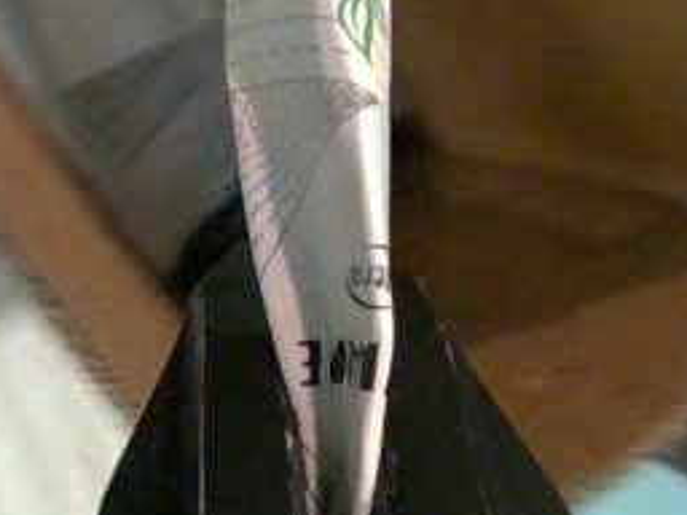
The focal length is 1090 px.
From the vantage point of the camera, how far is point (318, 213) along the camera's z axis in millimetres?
75

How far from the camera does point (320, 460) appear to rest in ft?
0.25

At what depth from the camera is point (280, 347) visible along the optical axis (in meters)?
0.08

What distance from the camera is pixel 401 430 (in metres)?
0.08

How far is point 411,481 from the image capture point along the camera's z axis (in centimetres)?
7.5

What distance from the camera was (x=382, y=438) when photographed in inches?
3.01

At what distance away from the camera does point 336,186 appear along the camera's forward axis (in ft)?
0.24

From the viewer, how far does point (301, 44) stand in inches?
3.05
